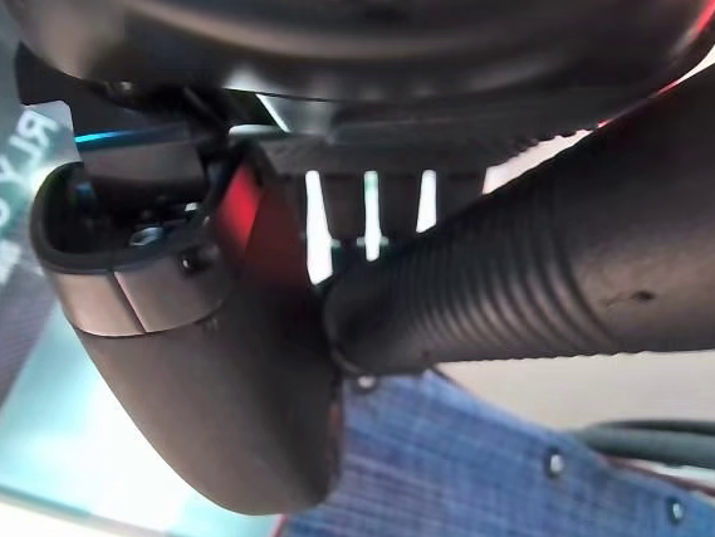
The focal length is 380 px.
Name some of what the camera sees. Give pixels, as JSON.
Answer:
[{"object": "ribbed grip", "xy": [566, 279]}]

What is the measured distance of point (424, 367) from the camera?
0.287 feet

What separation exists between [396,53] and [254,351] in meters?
0.048

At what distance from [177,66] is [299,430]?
0.065m

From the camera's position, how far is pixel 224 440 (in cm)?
7.1

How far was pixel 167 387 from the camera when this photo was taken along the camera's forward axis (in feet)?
0.207

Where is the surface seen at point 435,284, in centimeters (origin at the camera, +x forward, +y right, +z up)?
(7.4, 1.5, -0.3)

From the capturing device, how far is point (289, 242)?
0.231ft

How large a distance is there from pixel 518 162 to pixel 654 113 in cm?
3.7

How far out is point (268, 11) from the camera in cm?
4.4

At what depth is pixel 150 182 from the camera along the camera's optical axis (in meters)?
0.055

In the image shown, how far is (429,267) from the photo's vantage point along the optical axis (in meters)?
0.076

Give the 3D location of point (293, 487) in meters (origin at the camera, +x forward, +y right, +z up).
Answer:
(0.077, -0.013, -0.045)

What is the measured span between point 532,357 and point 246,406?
0.053m

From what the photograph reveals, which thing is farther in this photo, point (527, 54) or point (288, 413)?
point (288, 413)

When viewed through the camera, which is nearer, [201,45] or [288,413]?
[201,45]

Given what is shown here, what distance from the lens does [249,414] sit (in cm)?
6.8
